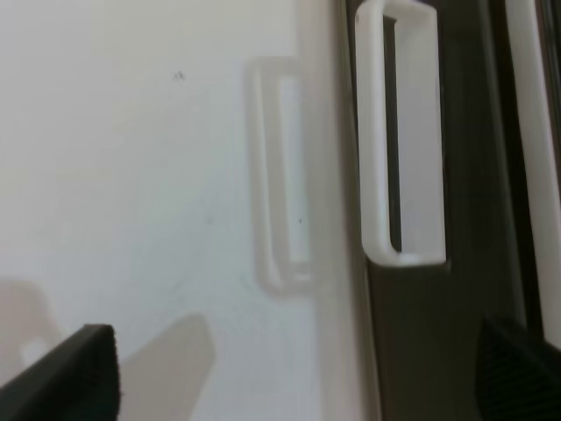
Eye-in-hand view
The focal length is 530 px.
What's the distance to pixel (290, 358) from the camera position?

Around 0.243 m

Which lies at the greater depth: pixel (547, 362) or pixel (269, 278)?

Pixel (269, 278)

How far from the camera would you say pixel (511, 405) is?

Around 0.103 m

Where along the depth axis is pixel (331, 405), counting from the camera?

Around 0.251 m

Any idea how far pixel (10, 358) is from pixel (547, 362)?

Around 0.173 m

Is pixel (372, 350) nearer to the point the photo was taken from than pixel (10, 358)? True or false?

False

